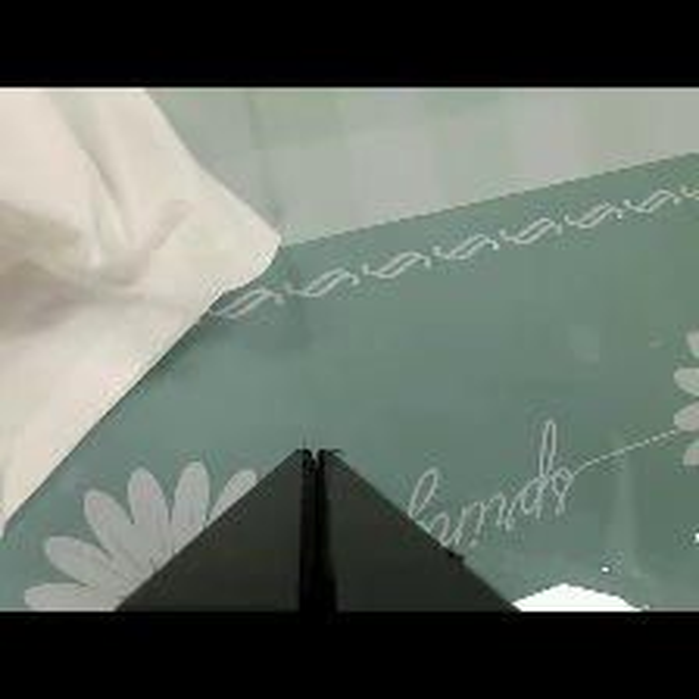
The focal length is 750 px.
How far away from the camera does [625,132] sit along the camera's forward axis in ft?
1.194

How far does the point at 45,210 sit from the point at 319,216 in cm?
10.8

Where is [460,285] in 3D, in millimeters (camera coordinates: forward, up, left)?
(338, 34, -60)

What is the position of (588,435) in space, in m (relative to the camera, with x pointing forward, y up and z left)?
(0.362, -0.036, -0.127)

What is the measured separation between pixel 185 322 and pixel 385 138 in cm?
11.7

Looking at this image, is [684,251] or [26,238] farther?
[684,251]

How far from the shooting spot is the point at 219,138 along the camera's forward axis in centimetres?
29.9

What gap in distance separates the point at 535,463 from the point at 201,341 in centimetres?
16.7

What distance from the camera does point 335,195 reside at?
31.6 centimetres

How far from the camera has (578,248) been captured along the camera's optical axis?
0.358m

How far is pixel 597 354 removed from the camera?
1.191 ft

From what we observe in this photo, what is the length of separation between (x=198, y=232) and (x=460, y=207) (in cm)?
11.9

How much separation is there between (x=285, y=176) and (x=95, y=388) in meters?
0.115

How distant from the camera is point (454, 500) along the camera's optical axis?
33.9cm

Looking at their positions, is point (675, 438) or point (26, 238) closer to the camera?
point (26, 238)

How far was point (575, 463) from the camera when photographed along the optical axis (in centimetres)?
36.0

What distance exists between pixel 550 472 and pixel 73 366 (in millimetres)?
221

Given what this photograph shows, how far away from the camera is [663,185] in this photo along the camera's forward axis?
373 mm

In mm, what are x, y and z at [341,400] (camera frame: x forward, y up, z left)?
(320, -17, -7)

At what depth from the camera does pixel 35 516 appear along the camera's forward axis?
0.927 ft
